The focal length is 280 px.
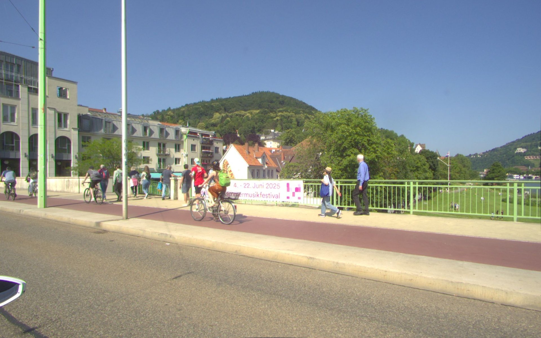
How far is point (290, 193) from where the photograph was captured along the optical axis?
10.8m

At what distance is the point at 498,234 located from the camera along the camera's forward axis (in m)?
5.98

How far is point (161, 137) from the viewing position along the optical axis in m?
52.4

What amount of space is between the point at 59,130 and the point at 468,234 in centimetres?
4846

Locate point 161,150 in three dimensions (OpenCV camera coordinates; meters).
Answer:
(-20.65, -4.35, 52.32)

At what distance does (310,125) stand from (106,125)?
110ft

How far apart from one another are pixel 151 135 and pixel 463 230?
172 feet

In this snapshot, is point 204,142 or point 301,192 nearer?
point 301,192

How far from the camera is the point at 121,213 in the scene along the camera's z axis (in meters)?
9.50

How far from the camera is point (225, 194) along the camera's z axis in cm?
749

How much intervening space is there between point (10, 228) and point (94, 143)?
32167mm

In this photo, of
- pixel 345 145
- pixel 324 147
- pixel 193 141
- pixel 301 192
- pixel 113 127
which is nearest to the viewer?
pixel 301 192

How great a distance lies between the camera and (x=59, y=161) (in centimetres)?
4085

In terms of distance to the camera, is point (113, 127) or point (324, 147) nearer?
point (324, 147)

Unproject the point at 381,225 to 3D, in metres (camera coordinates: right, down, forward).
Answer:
(2.83, 1.26, 7.05)

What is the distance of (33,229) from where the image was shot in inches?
310

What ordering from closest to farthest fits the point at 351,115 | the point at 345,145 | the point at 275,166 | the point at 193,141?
the point at 345,145 < the point at 351,115 < the point at 193,141 < the point at 275,166

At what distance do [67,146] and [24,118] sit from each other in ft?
19.3

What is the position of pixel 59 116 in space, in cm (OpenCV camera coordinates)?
(-3016, -793, 3952)

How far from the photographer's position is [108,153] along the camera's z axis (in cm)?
3712

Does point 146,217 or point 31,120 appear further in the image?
point 31,120

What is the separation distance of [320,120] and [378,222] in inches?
1105

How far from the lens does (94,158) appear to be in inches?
1412
